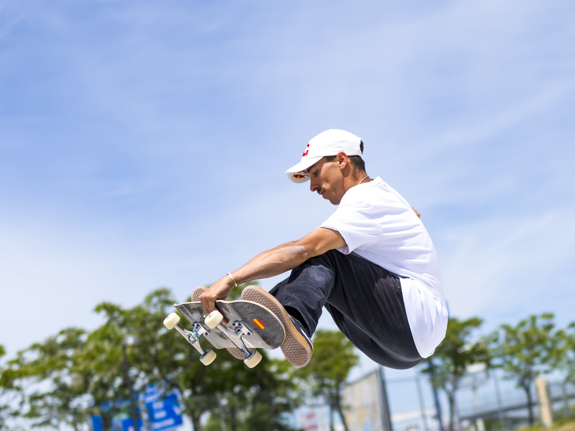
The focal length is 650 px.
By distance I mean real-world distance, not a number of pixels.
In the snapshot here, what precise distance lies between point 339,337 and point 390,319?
30.3 metres

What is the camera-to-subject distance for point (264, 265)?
2666 millimetres

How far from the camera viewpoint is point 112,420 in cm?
1978

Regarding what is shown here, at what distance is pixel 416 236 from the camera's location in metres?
3.28

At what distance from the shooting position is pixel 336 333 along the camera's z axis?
109 ft

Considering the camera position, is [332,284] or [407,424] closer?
[332,284]

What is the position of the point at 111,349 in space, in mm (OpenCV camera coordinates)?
(-6215, 4776, 23367)

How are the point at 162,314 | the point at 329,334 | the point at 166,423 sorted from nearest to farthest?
the point at 166,423 < the point at 162,314 < the point at 329,334

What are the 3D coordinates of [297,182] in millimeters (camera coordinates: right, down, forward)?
(56, -173, 3438)

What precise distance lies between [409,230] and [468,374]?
25502 millimetres

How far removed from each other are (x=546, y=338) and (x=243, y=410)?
848 inches

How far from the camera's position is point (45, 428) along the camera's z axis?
18.5 m

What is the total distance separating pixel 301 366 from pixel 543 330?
1437 inches

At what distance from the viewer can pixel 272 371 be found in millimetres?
28620

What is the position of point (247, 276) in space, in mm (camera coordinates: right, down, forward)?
(-159, 250, 2639)

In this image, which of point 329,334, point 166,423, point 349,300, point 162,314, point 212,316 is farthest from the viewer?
point 329,334

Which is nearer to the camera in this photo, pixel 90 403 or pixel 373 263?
pixel 373 263

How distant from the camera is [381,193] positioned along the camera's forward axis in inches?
124

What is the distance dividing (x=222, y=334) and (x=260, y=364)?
2517 cm

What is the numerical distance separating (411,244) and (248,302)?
100 cm

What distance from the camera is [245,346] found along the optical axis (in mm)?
2921

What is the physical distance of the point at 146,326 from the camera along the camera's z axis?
2530 cm

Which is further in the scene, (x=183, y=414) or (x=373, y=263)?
(x=183, y=414)
